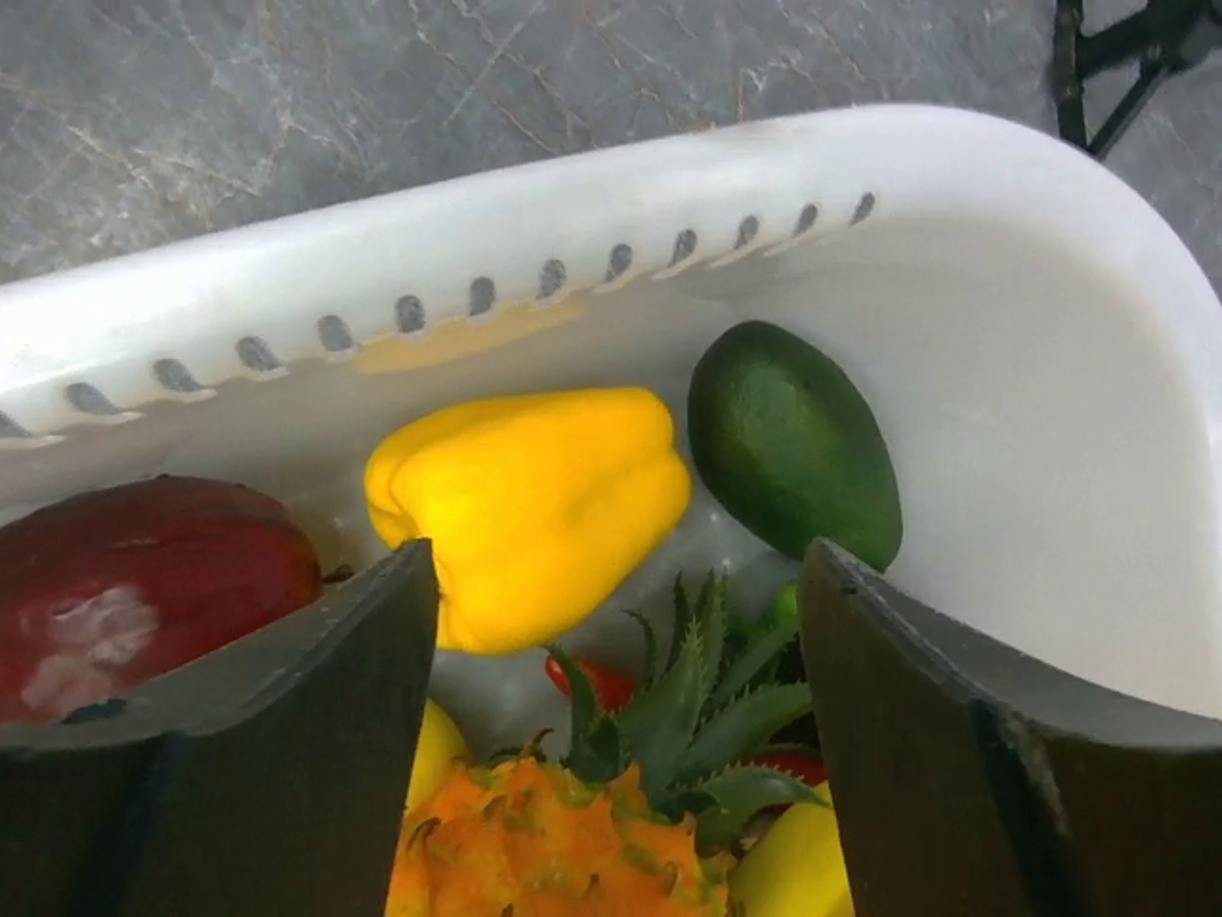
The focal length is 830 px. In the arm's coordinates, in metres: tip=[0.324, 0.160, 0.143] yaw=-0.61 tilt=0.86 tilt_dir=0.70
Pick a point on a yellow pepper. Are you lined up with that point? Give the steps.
Yellow pepper: at (537, 482)
Where the gripper would land if lowered straight down: (542, 508)
Error right in the image ≈ -0.002 m
Error up in the image ≈ 0.007 m
Image right, in the arm's axes = (cos(yaw), sin(yaw)) = (cos(-0.61), sin(-0.61)) = (0.820, -0.573)
Image up, in the arm's axes = (-sin(yaw), cos(yaw)) = (0.573, 0.820)
Move = error right * image right + error up * image up = -0.002 * (0.820, -0.573) + 0.007 * (0.573, 0.820) = (0.002, 0.007) m
Target = tip + move = (0.324, 0.160) + (0.002, 0.007) = (0.326, 0.167) m
Length of the move = sqrt(0.002^2 + 0.007^2) = 0.007 m
Lined up (within 0.02 m)? 0.007 < 0.02, so yes
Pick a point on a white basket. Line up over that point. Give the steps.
White basket: at (902, 228)
Where the gripper would land if lowered straight down: (542, 508)
Error right in the image ≈ 0.055 m
Error up in the image ≈ 0.061 m
Image right, in the arm's axes = (cos(yaw), sin(yaw)) = (cos(-0.61), sin(-0.61)) = (0.820, -0.573)
Image up, in the arm's axes = (-sin(yaw), cos(yaw)) = (0.573, 0.820)
Move = error right * image right + error up * image up = 0.055 * (0.820, -0.573) + 0.061 * (0.573, 0.820) = (0.080, 0.019) m
Target = tip + move = (0.324, 0.160) + (0.080, 0.019) = (0.404, 0.179) m
Length of the move = sqrt(0.080^2 + 0.019^2) = 0.082 m
Already lined up (within 0.02 m)? 0.082 >= 0.02, so no
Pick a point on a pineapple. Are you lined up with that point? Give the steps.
Pineapple: at (587, 835)
Where the gripper would land if lowered straight down: (542, 508)
Error right in the image ≈ -0.001 m
Error up in the image ≈ -0.064 m
Image right, in the arm's axes = (cos(yaw), sin(yaw)) = (cos(-0.61), sin(-0.61)) = (0.820, -0.573)
Image up, in the arm's axes = (-sin(yaw), cos(yaw)) = (0.573, 0.820)
Move = error right * image right + error up * image up = -0.001 * (0.820, -0.573) + (-0.064) * (0.573, 0.820) = (-0.037, -0.052) m
Target = tip + move = (0.324, 0.160) + (-0.037, -0.052) = (0.287, 0.108) m
Length of the move = sqrt((-0.037)^2 + (-0.052)^2) = 0.064 m
Lined up (within 0.02 m)? 0.064 >= 0.02, so no
